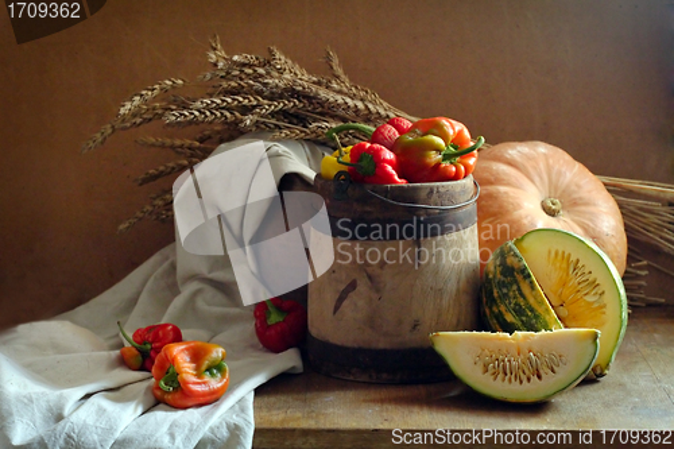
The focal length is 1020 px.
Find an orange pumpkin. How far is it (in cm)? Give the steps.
Pixel: (543, 198)
Edge pixels: (473, 175), (623, 225)
Size in pixels = √((623 - 473)² + (225 - 175)²) = 158 px
Real size ≈ 23.6 cm
Depth = focal length · real size / size in pixels = 1020 · 23.6 / 158 = 152.4 cm
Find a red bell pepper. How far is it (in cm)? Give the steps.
Pixel: (436, 151)
Edge pixels: (396, 154), (481, 144)
Size in pixels = √((481 - 396)² + (154 - 144)²) = 86 px
Real size ≈ 11.0 cm
Depth = focal length · real size / size in pixels = 1020 · 11.0 / 86 = 130.5 cm
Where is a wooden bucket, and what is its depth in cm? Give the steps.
Pixel: (392, 279)
Edge pixels: (357, 379), (427, 185)
Size in pixels = √((427 - 357)² + (379 - 185)²) = 206 px
Real size ≈ 26.6 cm
Depth = focal length · real size / size in pixels = 1020 · 26.6 / 206 = 131.7 cm
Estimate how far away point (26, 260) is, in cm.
176.9
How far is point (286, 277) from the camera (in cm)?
149.8
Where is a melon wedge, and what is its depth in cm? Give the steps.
Pixel: (519, 360)
Edge pixels: (445, 360), (593, 362)
Size in pixels = √((593 - 445)² + (362 - 360)²) = 148 px
Real size ≈ 18.0 cm
Depth = focal length · real size / size in pixels = 1020 · 18.0 / 148 = 124.1 cm
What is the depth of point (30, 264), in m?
1.771
